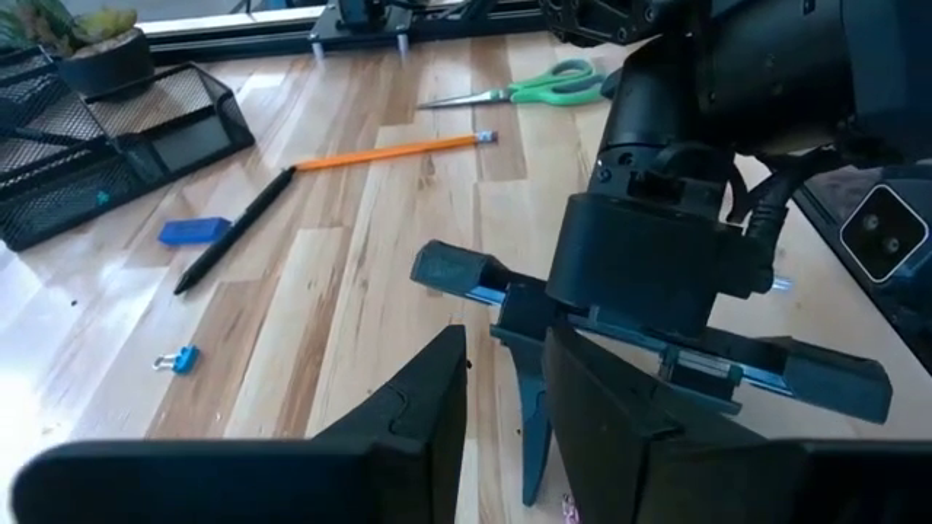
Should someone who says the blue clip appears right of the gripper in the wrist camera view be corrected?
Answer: yes
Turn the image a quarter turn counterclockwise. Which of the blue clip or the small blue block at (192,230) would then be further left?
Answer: the small blue block
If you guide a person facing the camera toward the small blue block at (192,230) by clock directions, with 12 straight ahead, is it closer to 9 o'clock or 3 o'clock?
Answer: 3 o'clock
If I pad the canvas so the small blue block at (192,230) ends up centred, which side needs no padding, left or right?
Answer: right
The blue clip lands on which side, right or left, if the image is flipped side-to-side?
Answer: right
